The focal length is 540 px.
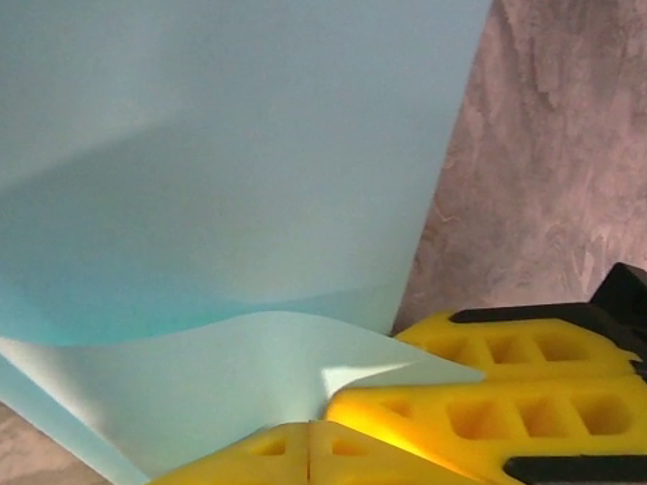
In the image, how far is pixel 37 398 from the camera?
6.5cm

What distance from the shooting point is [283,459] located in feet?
0.243

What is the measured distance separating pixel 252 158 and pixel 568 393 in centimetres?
7.6

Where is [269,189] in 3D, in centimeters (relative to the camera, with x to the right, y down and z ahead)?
(-0.9, -0.9, 9.0)

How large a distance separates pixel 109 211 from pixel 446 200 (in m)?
0.098

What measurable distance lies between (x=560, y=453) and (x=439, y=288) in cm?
6.5

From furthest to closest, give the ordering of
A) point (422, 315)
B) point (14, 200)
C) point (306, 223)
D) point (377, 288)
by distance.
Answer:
point (422, 315), point (377, 288), point (306, 223), point (14, 200)

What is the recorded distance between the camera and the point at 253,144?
8.4cm

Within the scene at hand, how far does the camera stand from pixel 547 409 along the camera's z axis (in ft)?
0.343

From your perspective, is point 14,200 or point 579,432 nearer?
point 14,200

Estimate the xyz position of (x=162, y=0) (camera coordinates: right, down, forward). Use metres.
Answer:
(-0.020, -0.030, 0.066)

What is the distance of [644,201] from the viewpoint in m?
0.405

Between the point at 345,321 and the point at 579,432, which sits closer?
the point at 579,432

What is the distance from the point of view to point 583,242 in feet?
0.927

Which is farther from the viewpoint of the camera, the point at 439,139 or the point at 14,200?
the point at 439,139

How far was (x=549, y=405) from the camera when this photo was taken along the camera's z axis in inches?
4.11

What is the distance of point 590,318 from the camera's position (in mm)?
129

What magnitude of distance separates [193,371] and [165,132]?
0.038m

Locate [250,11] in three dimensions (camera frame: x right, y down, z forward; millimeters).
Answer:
(-11, -34, 78)

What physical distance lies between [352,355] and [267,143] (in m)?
0.048

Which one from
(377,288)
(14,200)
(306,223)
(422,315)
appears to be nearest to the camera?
(14,200)

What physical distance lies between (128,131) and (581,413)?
3.84 inches

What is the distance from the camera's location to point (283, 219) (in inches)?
3.70
